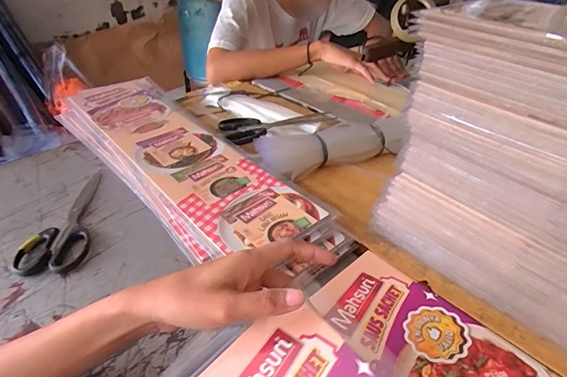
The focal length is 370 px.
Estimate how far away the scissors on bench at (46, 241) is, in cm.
46.7
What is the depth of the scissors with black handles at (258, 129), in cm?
62.6
